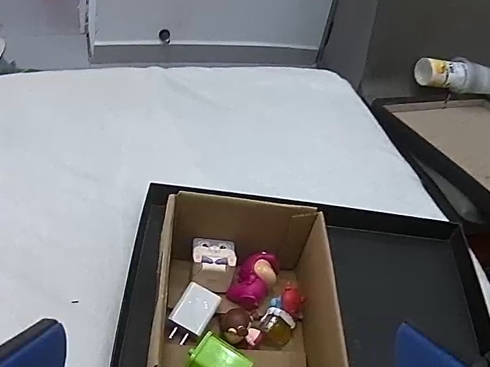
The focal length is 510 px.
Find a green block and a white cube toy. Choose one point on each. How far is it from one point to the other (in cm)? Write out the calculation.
Green block: pixel (218, 355), depth ≈ 41.4 cm
White cube toy: pixel (213, 255), depth ≈ 50.7 cm
Difference across the image ≈ 7.6 cm
Depth difference = 50.7 − 41.4 = 9.3 cm
Distance = √(difference across the image² + depth difference²) = √(7.6² + 9.3²) = 12.0 cm
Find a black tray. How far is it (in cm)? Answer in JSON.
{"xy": [410, 279], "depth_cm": 59.0}
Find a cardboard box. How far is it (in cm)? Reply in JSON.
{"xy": [323, 284], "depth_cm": 46.0}
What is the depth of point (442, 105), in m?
1.030
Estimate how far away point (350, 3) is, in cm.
176.3
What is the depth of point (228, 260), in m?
0.504
